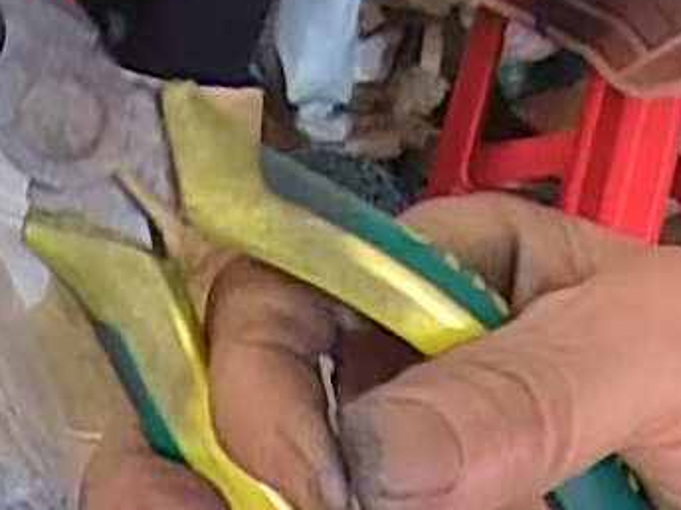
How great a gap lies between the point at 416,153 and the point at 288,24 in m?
0.304

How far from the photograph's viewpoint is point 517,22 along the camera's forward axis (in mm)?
1943

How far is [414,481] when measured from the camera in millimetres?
158

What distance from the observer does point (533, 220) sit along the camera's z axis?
203mm

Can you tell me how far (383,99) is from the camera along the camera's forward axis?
2201mm

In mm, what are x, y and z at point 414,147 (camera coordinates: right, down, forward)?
(127, -185, 2227)

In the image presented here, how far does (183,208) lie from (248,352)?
22 millimetres

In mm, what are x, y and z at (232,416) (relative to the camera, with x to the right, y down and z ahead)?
(-14, 22, 169)

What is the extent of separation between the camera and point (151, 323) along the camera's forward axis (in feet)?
0.575

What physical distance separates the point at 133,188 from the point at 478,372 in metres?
0.053

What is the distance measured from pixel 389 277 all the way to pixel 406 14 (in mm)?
2312

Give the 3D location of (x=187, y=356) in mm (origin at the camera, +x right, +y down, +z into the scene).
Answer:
(-22, 14, 177)

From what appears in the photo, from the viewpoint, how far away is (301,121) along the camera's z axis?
217.9cm

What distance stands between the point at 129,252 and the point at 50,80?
0.082 ft

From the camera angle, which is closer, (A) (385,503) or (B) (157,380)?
(A) (385,503)

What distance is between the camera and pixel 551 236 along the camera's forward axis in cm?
20.2

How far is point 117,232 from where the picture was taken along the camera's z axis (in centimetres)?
17.5

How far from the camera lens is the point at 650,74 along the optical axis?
4.930 feet
